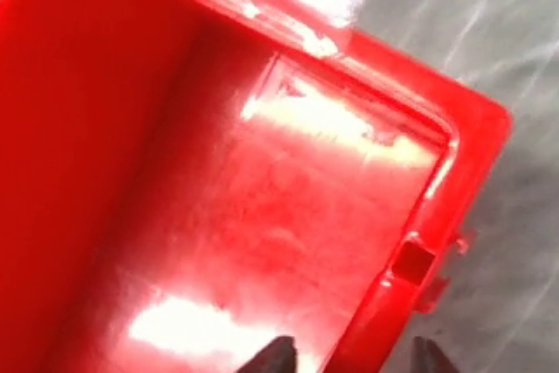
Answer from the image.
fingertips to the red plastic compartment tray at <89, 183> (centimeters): 10.6
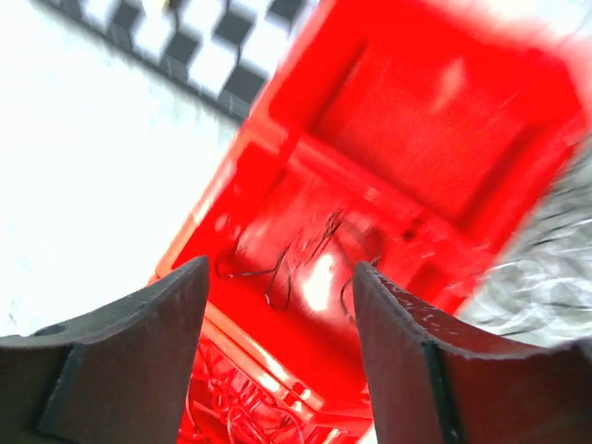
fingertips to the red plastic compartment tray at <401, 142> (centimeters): 18.0
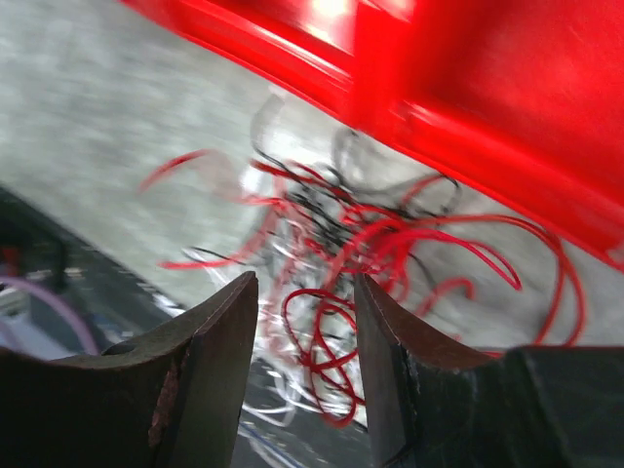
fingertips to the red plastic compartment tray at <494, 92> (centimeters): 11.5
